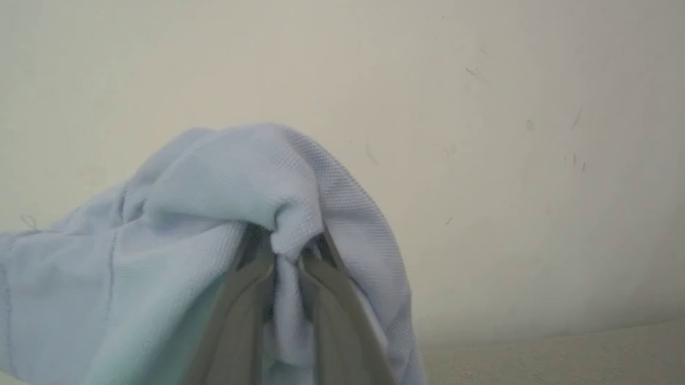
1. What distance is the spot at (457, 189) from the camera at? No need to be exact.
Approximately 47 cm.
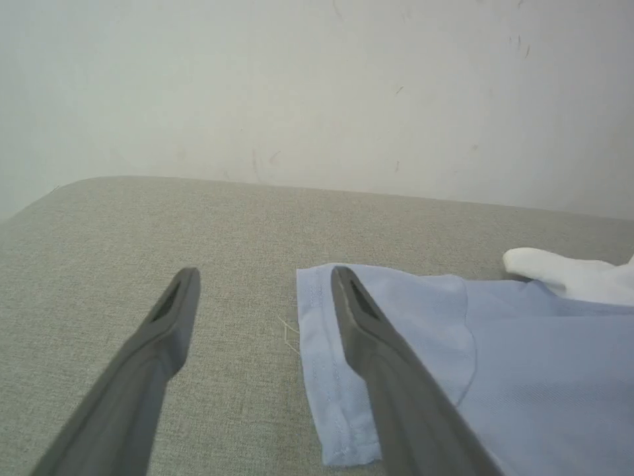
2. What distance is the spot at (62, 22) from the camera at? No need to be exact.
Approximately 47 cm.
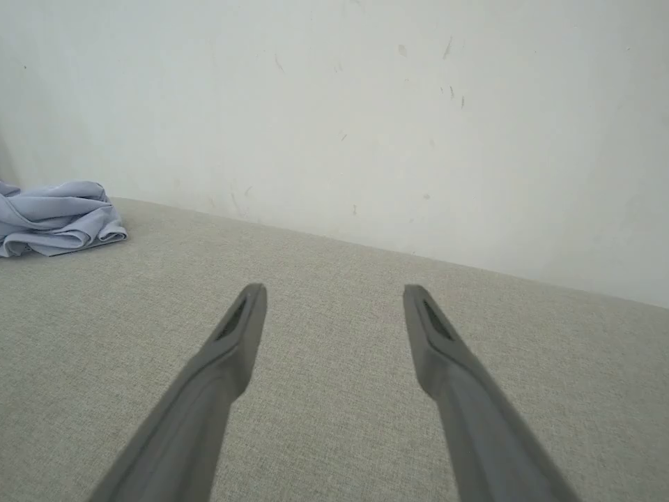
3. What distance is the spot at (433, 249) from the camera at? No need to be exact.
Approximately 62 cm.
